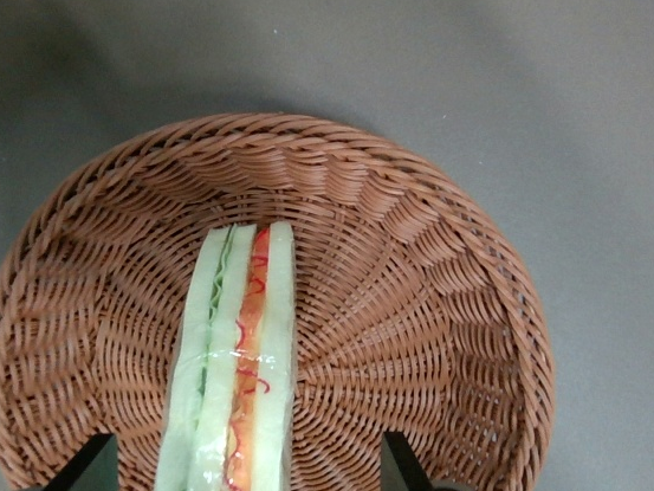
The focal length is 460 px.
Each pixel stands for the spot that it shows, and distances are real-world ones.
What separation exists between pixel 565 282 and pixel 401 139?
0.131 m

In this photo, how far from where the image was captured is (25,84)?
0.835 ft

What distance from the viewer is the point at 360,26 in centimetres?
25.4

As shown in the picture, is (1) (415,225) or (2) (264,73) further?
(2) (264,73)

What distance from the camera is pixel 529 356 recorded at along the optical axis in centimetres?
22.2

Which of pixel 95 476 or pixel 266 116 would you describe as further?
pixel 266 116

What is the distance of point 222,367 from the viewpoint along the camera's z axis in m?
0.193

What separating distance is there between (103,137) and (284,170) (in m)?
0.113

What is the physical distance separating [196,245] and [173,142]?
0.066 m

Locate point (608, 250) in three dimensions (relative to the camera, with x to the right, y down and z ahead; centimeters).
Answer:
(16.6, 0.3, 27.5)

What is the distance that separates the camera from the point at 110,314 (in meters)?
0.258

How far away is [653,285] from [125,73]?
1.087 feet

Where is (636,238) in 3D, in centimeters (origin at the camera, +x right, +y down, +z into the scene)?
(18.2, -0.4, 27.4)

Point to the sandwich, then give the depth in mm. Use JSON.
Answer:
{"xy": [235, 372], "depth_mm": 193}

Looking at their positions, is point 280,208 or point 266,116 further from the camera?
point 280,208

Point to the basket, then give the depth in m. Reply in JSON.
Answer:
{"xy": [427, 323], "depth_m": 0.263}

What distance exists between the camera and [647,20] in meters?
0.256

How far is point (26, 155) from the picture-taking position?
10.25 inches

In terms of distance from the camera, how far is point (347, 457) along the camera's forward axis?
272 mm
